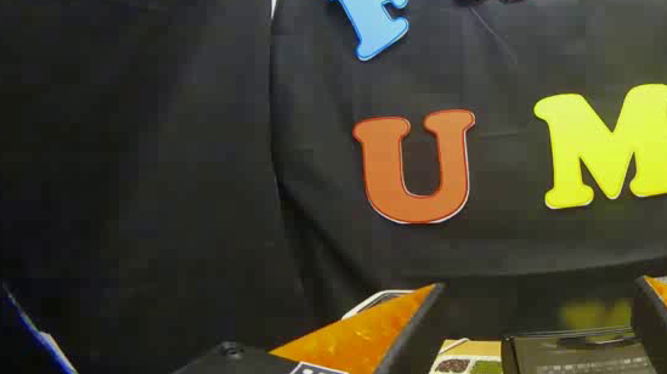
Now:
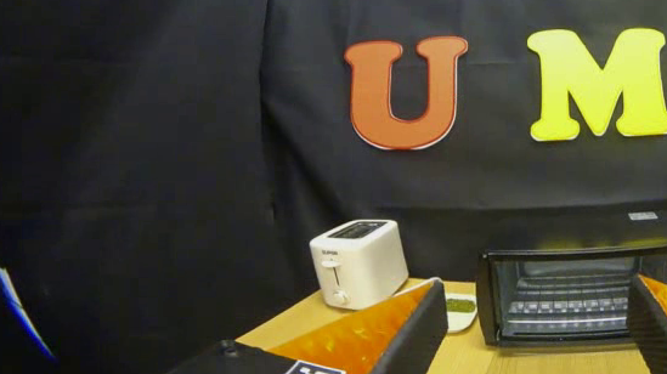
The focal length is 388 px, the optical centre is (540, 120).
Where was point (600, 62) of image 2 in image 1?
[610, 124]
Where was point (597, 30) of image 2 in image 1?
[604, 91]
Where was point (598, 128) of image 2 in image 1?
[612, 191]
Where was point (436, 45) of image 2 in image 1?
[443, 119]
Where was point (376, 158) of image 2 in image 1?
[396, 232]
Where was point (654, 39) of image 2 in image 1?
[662, 94]
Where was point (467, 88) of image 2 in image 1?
[478, 160]
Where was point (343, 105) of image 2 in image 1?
[357, 182]
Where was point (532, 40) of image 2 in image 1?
[539, 107]
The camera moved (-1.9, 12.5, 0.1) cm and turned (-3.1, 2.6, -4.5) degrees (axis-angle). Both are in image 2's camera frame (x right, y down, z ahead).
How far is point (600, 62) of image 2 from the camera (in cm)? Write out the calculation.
In image 1: (610, 124)
Lens distortion: too large to triangulate
Depth ≈ 89.6 cm
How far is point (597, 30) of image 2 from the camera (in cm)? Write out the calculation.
In image 1: (604, 91)
Lens distortion: too large to triangulate
Depth ≈ 90.3 cm
